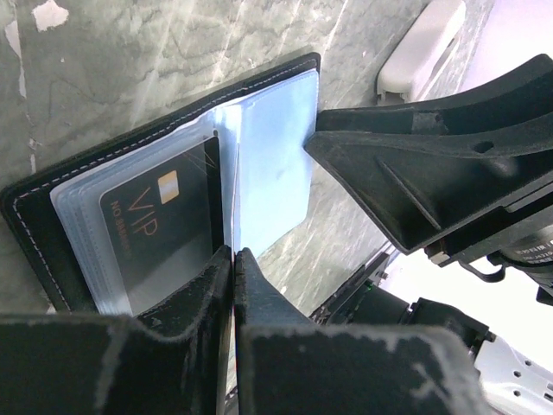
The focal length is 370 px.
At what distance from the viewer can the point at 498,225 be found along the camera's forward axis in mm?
186

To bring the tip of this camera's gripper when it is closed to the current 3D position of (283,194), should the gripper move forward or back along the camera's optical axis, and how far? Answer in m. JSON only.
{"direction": "forward", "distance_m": 0.062}

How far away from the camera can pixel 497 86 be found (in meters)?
0.201

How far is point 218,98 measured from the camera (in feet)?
0.489

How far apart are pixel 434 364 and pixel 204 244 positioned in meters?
0.138

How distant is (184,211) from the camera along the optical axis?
14.4 cm

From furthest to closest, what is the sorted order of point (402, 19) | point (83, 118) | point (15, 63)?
point (402, 19), point (83, 118), point (15, 63)

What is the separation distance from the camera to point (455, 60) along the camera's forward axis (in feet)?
1.536

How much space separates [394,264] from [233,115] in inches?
22.43

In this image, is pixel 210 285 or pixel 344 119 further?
pixel 344 119

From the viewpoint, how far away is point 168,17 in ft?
0.392

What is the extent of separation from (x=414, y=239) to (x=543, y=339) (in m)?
0.623

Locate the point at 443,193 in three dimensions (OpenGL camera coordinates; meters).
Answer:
(0.082, 0.007, -0.188)

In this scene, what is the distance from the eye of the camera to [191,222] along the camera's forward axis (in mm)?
150

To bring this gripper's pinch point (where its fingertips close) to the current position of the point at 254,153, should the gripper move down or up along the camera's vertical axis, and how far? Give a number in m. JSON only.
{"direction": "up", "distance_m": 0.044}

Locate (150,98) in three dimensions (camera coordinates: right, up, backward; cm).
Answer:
(-4.3, 3.7, -12.5)

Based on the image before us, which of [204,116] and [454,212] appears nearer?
[204,116]

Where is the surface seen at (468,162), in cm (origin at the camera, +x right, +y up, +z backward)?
(8.8, 2.1, -17.7)

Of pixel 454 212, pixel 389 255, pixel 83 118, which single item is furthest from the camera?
pixel 389 255

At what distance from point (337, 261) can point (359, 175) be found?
0.671 ft

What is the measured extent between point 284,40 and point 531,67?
127mm

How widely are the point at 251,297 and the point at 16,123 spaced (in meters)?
0.077

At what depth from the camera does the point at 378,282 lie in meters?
0.579

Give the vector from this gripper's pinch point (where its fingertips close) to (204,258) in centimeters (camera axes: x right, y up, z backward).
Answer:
(-1.6, -0.5, -1.9)

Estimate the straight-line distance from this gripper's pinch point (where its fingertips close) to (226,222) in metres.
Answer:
0.028

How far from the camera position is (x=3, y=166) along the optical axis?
9.5 centimetres

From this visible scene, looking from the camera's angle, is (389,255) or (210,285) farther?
(389,255)
